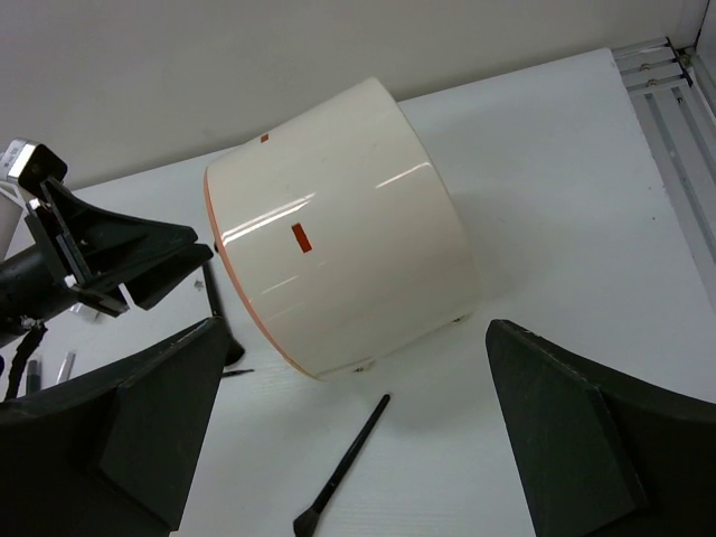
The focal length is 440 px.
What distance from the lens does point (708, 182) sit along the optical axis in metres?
0.485

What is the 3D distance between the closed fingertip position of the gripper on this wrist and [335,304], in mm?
174

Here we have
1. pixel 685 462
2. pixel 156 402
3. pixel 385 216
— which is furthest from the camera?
pixel 385 216

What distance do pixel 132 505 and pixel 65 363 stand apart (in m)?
0.719

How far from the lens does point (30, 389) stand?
676mm

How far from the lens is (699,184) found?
48.7 cm

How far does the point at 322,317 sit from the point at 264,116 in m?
0.493

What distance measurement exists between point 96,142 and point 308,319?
2.149 feet

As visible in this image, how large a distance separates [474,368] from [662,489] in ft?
1.383

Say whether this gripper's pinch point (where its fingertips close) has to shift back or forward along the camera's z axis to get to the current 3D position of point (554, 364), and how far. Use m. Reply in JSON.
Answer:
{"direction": "back", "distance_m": 0.051}

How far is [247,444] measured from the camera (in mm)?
519

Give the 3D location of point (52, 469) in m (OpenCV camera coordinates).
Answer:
(-0.046, 0.031, 0.067)

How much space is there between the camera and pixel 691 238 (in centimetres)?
46.0

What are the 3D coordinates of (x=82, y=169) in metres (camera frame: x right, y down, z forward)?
(-0.511, -0.182, 0.820)

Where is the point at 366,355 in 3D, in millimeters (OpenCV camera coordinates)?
(10, 73, 363)

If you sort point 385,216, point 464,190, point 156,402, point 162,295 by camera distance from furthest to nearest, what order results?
1. point 464,190
2. point 162,295
3. point 385,216
4. point 156,402

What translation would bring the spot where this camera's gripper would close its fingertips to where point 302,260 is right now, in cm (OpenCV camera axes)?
(-3.7, -2.5, 16.5)

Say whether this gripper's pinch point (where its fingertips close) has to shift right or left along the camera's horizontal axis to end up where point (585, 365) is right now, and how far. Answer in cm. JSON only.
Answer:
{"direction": "right", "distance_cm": 5.1}

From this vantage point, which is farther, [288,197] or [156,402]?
[288,197]

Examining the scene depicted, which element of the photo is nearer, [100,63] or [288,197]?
[288,197]

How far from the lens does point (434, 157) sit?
1.991ft

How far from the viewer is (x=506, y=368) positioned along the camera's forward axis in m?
0.130

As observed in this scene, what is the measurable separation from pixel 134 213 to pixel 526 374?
80.0cm

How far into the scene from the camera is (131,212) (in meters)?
0.781

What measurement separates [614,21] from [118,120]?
74.5 centimetres

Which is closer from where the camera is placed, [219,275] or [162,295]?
[162,295]

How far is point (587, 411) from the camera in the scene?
0.083m
